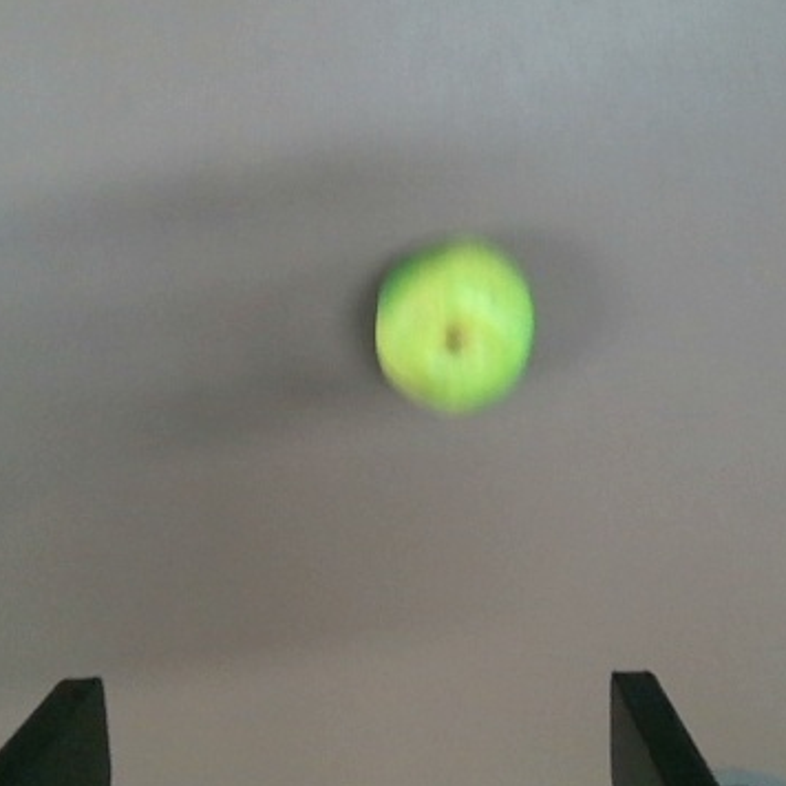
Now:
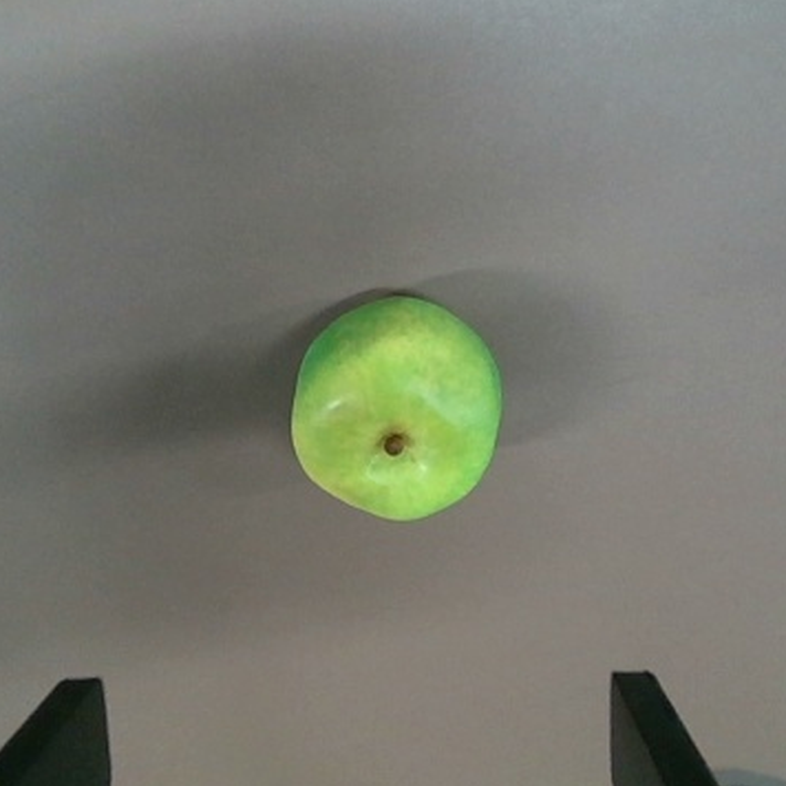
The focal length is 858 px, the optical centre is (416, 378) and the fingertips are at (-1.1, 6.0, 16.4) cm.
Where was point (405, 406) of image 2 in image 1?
[465, 310]
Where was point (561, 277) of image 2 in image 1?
[583, 235]
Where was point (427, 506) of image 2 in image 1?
[476, 395]
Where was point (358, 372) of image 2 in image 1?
[431, 283]
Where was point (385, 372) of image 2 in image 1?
[451, 283]
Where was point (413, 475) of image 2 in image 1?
[468, 367]
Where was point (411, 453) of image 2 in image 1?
[466, 351]
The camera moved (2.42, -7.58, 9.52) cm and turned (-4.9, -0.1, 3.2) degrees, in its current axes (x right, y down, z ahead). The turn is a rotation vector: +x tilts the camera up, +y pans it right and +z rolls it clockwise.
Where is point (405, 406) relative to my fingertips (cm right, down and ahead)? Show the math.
Match in image 1: (465, 310)
Lens distortion: small
Corrected for the turn = (465, 310) rotated by (4.9, 0.1, -3.2) degrees = (461, 233)
Disparity in y = 233 − 406 = -173 px
Pixels from centre = 233 − 378 = -145 px
Depth = (focal length × move down − pixels from centre × move ahead) ÷ disparity = (858 × (-7.58) − (-145) × 9.52) ÷ (-173) = (-6503.64 − (-1380.4)) ÷ (-173) = -5123.24 ÷ (-173) = 29.6 cm
Right of the camera = (x − centre x) × depth ÷ focal length = (405 − 416) × 29.6 ÷ 858 = -0.4 cm
Down from the camera = (y − centre y) × depth ÷ focal length = (406 − 378) × 29.6 ÷ 858 = 1.0 cm
From the fingertips = (right, down, depth) − fingertips = (-0.4, 1.0, 29.6) − (-1.1, 6.0, 16.4) = (0.7, -5.0, 13.2) cm
Between the fingers? no
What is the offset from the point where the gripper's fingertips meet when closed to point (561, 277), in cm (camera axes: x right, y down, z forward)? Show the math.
Match in image 1: (583, 235)
Lens distortion: small
Corrected for the turn = (583, 235) rotated by (4.9, 0.1, -3.2) degrees = (577, 149)
Disparity in y = 149 − 277 = -128 px
Pixels from centre = 149 − 378 = -229 px
Depth = (focal length × move down − pixels from centre × move ahead) ÷ disparity = (858 × (-7.58) − (-229) × 9.52) ÷ (-128) = (-6503.64 − (-2180.08)) ÷ (-128) = -4323.56 ÷ (-128) = 33.8 cm
Right of the camera = (x − centre x) × depth ÷ focal length = (561 − 416) × 33.8 ÷ 858 = 5.7 cm
Down from the camera = (y − centre y) × depth ÷ focal length = (277 − 378) × 33.8 ÷ 858 = -4.0 cm
From the fingertips = (right, down, depth) − fingertips = (5.7, -4.0, 33.8) − (-1.1, 6.0, 16.4) = (6.8, -10.0, 17.4) cm
Between the fingers? no
